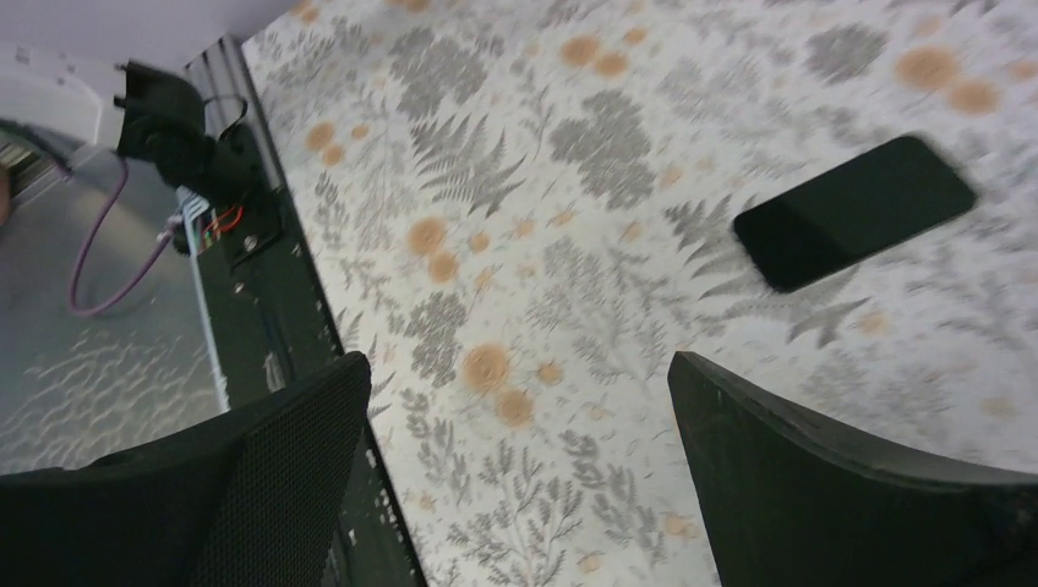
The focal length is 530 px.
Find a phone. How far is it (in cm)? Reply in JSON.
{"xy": [895, 192], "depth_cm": 36.8}
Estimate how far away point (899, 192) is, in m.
0.367
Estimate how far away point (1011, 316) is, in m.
0.326
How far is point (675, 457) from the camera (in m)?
0.358
